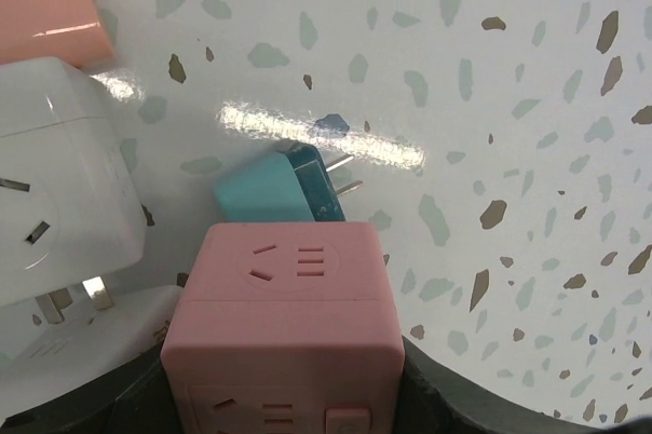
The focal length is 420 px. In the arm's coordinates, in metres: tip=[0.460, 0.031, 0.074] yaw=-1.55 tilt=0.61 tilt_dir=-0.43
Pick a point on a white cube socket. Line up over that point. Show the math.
White cube socket: at (37, 204)
Going straight down, the gripper lands at: (290, 332)
Gap right in the image ≈ -0.070 m
Gap up in the image ≈ 0.048 m
Image right, in the arm's axes = (cos(yaw), sin(yaw)) = (cos(-1.55), sin(-1.55)) = (0.021, -1.000)
Image up, in the arm's axes = (-sin(yaw), cos(yaw)) = (1.000, 0.021)
Move = gap right × image right + gap up × image up = -0.070 × (0.021, -1.000) + 0.048 × (1.000, 0.021) = (0.047, 0.071) m
Target = tip + move = (0.460, 0.031) + (0.047, 0.071) = (0.507, 0.102) m
Distance to move = √(0.047² + 0.071²) = 0.085 m
Lined up to begin with (within 0.02 m)? 0.085 ≥ 0.02, so no
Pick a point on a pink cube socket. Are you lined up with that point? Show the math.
Pink cube socket: at (285, 347)
Going straight down, the gripper lands at: (290, 332)
Gap right in the image ≈ -0.013 m
Gap up in the image ≈ 0.019 m (as if seen from straight overhead; perspective puts the point's pixel below the landing spot)
Image right, in the arm's axes = (cos(yaw), sin(yaw)) = (cos(-1.55), sin(-1.55)) = (0.021, -1.000)
Image up, in the arm's axes = (-sin(yaw), cos(yaw)) = (1.000, 0.021)
Move = gap right × image right + gap up × image up = -0.013 × (0.021, -1.000) + 0.019 × (1.000, 0.021) = (0.019, 0.013) m
Target = tip + move = (0.460, 0.031) + (0.019, 0.013) = (0.479, 0.044) m
Distance to move = √(0.019² + 0.013²) = 0.023 m
Lined up (within 0.02 m)? 0.023 ≥ 0.02, so no
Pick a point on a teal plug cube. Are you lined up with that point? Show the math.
Teal plug cube: at (279, 189)
Going straight down, the gripper lands at: (290, 332)
Gap right in the image ≈ 0.004 m
Gap up in the image ≈ 0.046 m
Image right, in the arm's axes = (cos(yaw), sin(yaw)) = (cos(-1.55), sin(-1.55)) = (0.021, -1.000)
Image up, in the arm's axes = (-sin(yaw), cos(yaw)) = (1.000, 0.021)
Move = gap right × image right + gap up × image up = 0.004 × (0.021, -1.000) + 0.046 × (1.000, 0.021) = (0.046, -0.003) m
Target = tip + move = (0.460, 0.031) + (0.046, -0.003) = (0.506, 0.028) m
Distance to move = √(0.046² + (-0.003)²) = 0.046 m
Lined up (within 0.02 m)? 0.046 ≥ 0.02, so no
